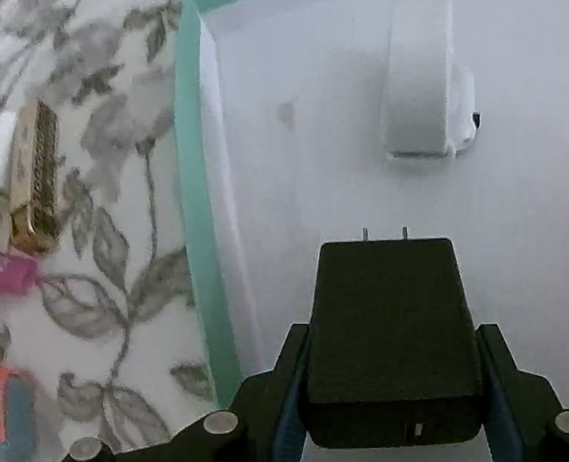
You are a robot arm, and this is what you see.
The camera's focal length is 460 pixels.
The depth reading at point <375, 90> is 6.7 inches.
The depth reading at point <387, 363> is 3.7 inches.
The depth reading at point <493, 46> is 6.4 inches.
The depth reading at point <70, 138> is 8.5 inches.
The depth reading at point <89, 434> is 6.2 inches.
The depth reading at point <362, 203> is 6.1 inches.
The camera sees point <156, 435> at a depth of 5.9 inches.
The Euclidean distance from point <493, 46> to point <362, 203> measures 3.5 inches.
